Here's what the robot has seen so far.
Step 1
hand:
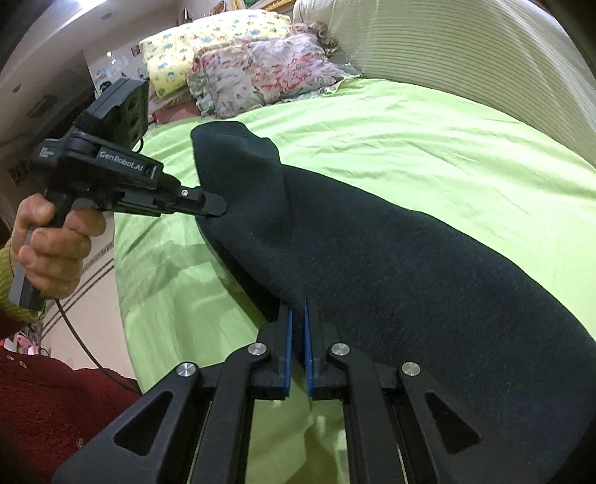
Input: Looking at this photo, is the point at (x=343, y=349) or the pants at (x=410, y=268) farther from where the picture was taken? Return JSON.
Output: {"answer": "pants at (x=410, y=268)"}
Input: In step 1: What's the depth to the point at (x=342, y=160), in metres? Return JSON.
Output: {"answer_m": 0.274}
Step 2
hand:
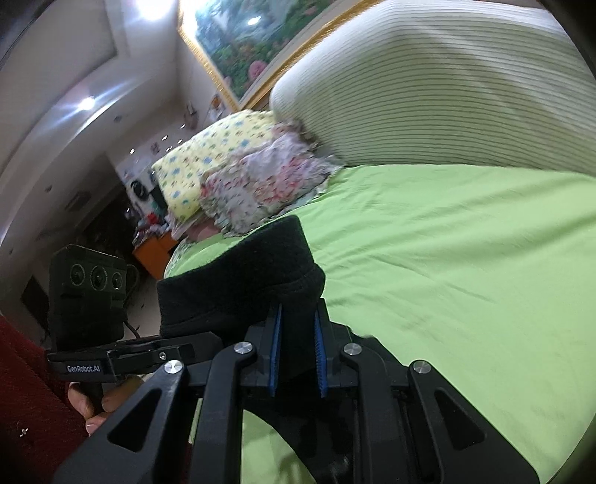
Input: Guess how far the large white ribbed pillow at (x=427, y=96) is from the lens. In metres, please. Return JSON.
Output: {"answer_m": 0.302}
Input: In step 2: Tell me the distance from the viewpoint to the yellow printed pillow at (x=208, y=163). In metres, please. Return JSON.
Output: {"answer_m": 0.731}
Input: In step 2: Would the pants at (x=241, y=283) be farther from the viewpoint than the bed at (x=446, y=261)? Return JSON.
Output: {"answer": false}
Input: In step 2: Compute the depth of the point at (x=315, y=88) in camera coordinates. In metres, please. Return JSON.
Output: {"answer_m": 0.503}
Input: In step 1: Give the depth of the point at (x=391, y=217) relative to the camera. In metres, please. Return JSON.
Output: {"answer_m": 0.163}
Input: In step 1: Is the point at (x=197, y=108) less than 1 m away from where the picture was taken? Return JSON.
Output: {"answer": true}
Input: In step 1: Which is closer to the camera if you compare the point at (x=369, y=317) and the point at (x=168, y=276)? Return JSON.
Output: {"answer": "point at (x=369, y=317)"}
